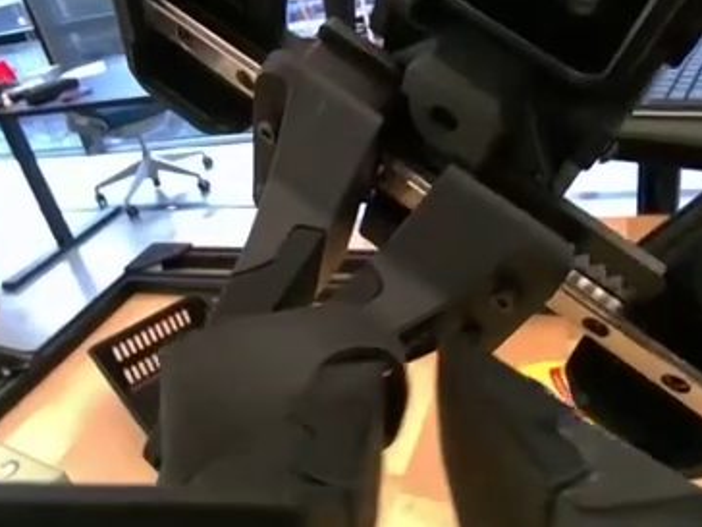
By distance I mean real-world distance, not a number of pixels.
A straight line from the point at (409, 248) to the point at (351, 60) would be 4.4 cm long.
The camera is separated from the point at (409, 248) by 12.4 cm.
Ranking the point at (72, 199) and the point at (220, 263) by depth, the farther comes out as the point at (72, 199).
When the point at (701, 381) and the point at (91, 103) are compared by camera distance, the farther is the point at (91, 103).
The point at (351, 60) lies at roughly 13.6 cm from the camera.
